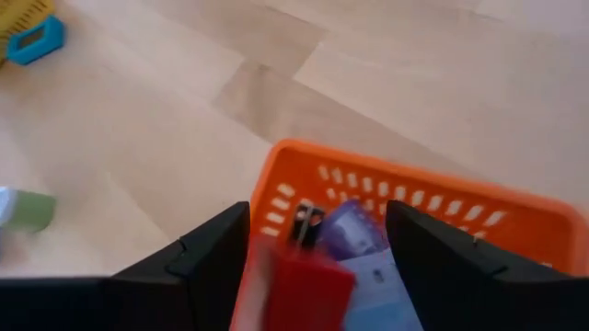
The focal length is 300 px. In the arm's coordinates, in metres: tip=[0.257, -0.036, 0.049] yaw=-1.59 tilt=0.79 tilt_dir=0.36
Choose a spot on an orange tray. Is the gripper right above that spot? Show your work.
Orange tray: at (528, 223)
Where the gripper would land: (337, 226)
Offset right in the picture ≈ 0.068 m
Offset up in the picture ≈ -0.005 m
Picture right, in the arm's axes = (cos(yaw), sin(yaw)) = (cos(-1.59), sin(-1.59)) = (-0.019, -1.000)
Picture up, in the arm's axes = (-sin(yaw), cos(yaw)) = (1.000, -0.019)
Move = offset right × picture right + offset up × picture up = 0.068 × (-0.019, -1.000) + (-0.005) × (1.000, -0.019) = (-0.006, -0.068) m
Goal = tip + move = (0.257, -0.036) + (-0.006, -0.068) = (0.251, -0.104) m
Distance to move = √((-0.006)² + (-0.068)²) = 0.068 m
Lined up (within 0.02 m)? 0.068 ≥ 0.02, so no
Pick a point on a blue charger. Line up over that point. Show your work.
Blue charger: at (33, 42)
Where the gripper would land: (337, 226)
Offset right in the picture ≈ -0.333 m
Offset up in the picture ≈ 0.221 m
Picture right, in the arm's axes = (cos(yaw), sin(yaw)) = (cos(-1.59), sin(-1.59)) = (-0.019, -1.000)
Picture up, in the arm's axes = (-sin(yaw), cos(yaw)) = (1.000, -0.019)
Move = offset right × picture right + offset up × picture up = -0.333 × (-0.019, -1.000) + 0.221 × (1.000, -0.019) = (0.227, 0.329) m
Goal = tip + move = (0.257, -0.036) + (0.227, 0.329) = (0.484, 0.293) m
Distance to move = √(0.227² + 0.329²) = 0.400 m
Lined up before moving (within 0.02 m)? 0.400 ≥ 0.02, so no
